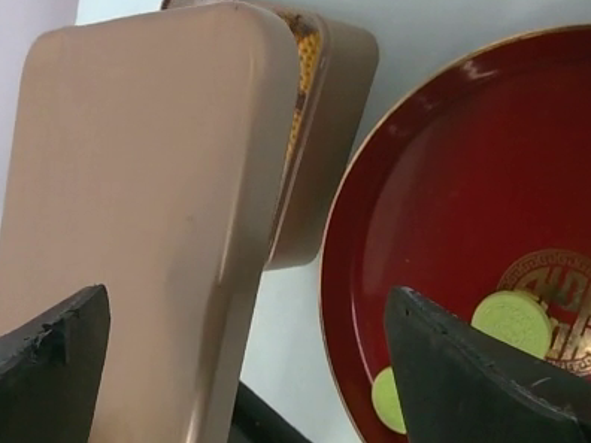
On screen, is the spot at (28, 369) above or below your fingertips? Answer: Below.
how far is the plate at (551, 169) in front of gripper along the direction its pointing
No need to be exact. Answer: 0.14 meters.
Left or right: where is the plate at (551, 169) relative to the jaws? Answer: Right.
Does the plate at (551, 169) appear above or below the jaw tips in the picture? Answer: Above.
